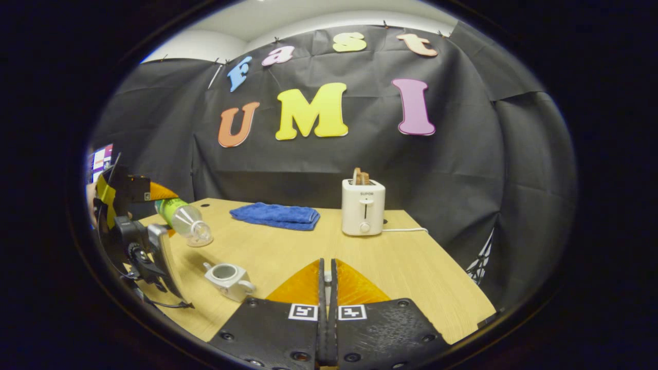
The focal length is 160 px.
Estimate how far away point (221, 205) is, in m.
0.733
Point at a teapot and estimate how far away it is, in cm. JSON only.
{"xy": [229, 280], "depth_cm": 17.0}
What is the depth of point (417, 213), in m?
0.654
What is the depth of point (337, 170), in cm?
68.9
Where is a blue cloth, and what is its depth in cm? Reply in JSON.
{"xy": [275, 215], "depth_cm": 59.1}
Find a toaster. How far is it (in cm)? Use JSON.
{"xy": [363, 207], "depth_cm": 45.3}
